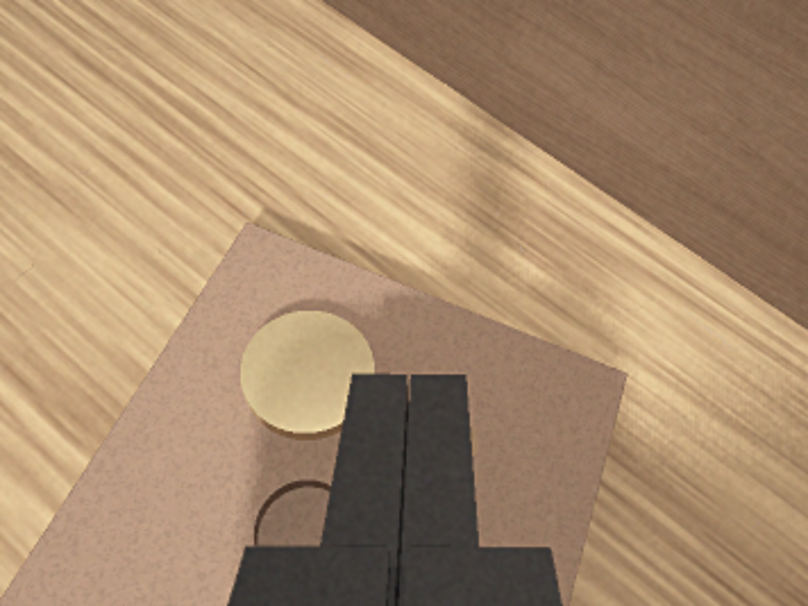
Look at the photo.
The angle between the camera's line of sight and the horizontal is 61°.
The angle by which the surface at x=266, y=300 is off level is 0°.
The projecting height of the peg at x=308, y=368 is 0.007 meters.
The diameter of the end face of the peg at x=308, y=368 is 0.037 meters.
